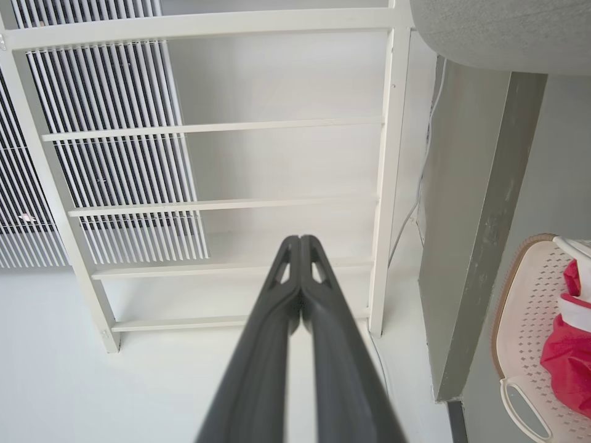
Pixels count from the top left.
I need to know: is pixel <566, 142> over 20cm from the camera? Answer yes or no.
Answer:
yes
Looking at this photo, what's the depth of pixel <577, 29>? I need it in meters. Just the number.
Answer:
0.168
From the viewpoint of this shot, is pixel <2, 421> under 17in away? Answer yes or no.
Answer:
no
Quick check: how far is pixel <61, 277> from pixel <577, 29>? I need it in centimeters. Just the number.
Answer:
136.9
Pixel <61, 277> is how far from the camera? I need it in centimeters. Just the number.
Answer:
104.5
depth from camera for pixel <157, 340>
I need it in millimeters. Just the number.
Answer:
971
